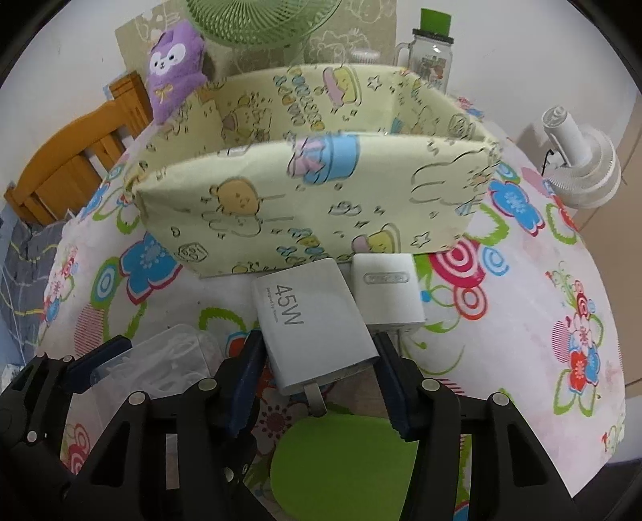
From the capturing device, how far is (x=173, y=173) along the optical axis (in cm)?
8.4

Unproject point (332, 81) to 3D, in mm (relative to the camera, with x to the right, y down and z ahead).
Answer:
(11, -172, 170)

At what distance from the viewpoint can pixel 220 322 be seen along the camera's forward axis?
155mm

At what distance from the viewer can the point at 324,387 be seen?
0.431 feet

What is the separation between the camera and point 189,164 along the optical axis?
0.276 ft

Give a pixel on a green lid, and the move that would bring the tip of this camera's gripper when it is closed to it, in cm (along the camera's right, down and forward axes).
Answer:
(348, 466), offset (1.4, 6.6, -2.7)

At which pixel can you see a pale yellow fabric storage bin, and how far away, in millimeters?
[313,192], 104 millimeters

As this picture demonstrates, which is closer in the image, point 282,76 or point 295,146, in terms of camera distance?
point 295,146

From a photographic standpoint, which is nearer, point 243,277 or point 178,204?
point 178,204

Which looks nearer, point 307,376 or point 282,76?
point 307,376

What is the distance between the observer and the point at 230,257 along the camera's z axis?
14.5 centimetres

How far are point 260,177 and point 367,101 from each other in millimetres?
171

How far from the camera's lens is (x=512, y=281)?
0.155 metres

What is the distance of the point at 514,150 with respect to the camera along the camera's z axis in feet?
0.845

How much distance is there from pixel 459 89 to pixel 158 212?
0.656 metres

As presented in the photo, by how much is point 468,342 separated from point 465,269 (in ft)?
0.184

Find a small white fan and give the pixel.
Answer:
(581, 160)

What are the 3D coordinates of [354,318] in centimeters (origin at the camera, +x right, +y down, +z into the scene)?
(1.6, 2.0, 10.8)

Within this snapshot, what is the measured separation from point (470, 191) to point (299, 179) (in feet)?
0.304

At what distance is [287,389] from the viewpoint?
95 mm
